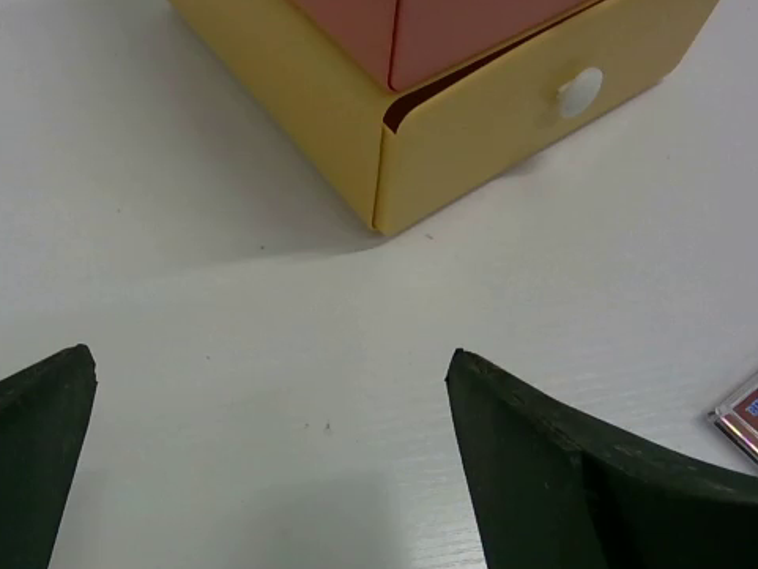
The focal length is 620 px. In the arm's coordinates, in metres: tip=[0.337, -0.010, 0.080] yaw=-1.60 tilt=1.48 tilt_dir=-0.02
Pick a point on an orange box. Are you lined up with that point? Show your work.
Orange box: at (418, 5)
Spot straight below the gripper: (289, 469)
Offset right in the image ~ 0.044 m
Offset up in the image ~ 0.095 m
Image right, in the arm's axes = (cos(yaw), sin(yaw)) = (cos(-1.60), sin(-1.60)) = (-0.029, -1.000)
Image up, in the arm's axes = (-sin(yaw), cos(yaw)) = (1.000, -0.029)
Move = offset right * image right + offset up * image up = 0.044 * (-0.029, -1.000) + 0.095 * (1.000, -0.029) = (0.094, -0.047) m
New position = tip + move = (0.337, -0.010) + (0.094, -0.047) = (0.431, -0.057) m
Length of the move = sqrt(0.094**2 + (-0.047)**2) = 0.105 m
Lined up (within 0.02 m)? 0.105 >= 0.02, so no
